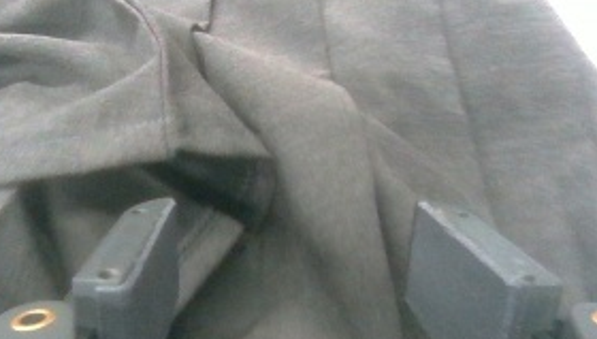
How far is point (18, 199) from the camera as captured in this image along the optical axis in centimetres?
15.8

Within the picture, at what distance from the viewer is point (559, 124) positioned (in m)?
0.19

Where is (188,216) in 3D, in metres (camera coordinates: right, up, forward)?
(-0.042, -0.018, 0.173)

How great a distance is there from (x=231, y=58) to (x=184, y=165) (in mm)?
48

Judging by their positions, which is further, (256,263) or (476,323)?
(256,263)

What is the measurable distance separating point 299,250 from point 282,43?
0.324 feet

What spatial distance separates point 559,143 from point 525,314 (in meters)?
0.14

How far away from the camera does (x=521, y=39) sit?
0.21 metres

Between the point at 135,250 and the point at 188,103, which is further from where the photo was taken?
the point at 188,103

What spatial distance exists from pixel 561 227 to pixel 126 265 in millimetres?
163

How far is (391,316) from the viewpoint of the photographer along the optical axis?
6.35 inches

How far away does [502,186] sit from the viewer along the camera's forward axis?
187 mm

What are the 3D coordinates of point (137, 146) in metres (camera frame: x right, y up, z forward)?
(-0.056, 0.008, 0.157)

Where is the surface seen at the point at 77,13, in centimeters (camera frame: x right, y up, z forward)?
(-9.4, 6.6, 19.2)

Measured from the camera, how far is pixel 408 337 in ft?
0.55

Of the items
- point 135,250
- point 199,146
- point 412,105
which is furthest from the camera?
point 412,105

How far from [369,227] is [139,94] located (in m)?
0.10

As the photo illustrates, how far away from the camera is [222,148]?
0.16 meters

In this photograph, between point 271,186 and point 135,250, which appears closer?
point 135,250

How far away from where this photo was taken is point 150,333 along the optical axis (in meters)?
0.08

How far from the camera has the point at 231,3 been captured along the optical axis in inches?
9.11

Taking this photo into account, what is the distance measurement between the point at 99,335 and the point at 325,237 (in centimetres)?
10.9

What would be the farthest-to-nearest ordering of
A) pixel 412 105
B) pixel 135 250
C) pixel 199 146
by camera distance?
pixel 412 105 → pixel 199 146 → pixel 135 250
